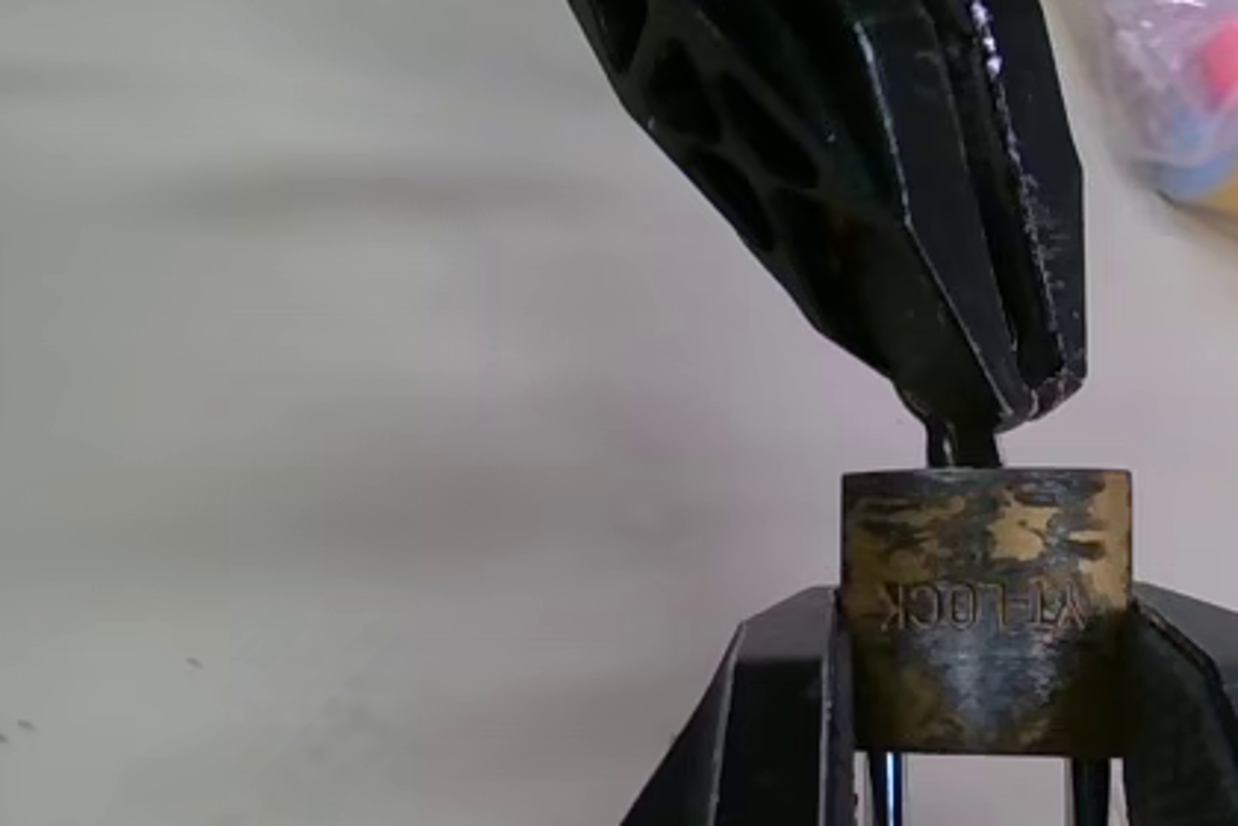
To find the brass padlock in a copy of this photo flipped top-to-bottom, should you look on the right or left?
right

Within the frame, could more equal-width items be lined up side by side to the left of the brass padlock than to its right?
yes

